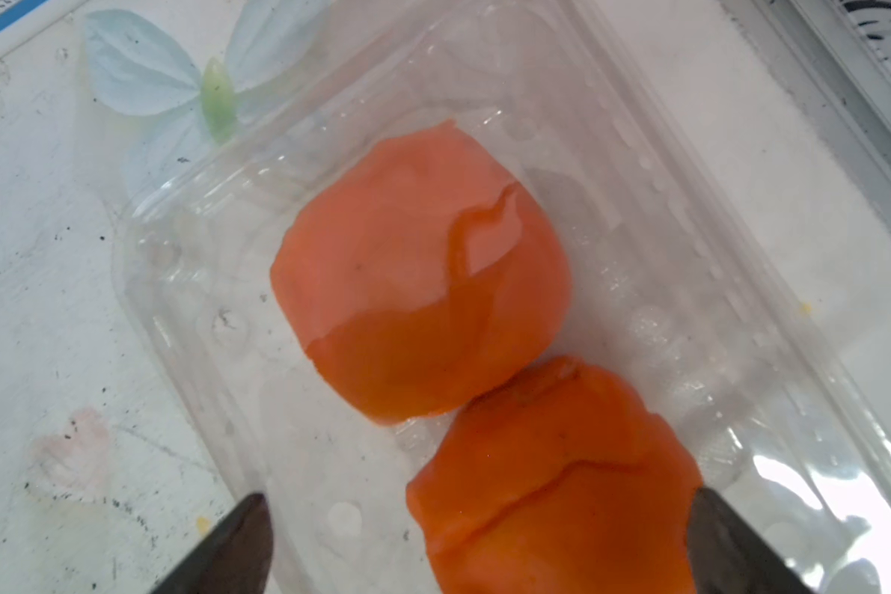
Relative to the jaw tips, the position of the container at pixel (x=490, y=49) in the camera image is higher.
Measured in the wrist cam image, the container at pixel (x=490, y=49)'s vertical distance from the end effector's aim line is 2 inches up.
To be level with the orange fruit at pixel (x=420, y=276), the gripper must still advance 2 inches.
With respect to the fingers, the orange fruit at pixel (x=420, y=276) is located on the left.
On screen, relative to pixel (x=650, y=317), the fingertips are lower.
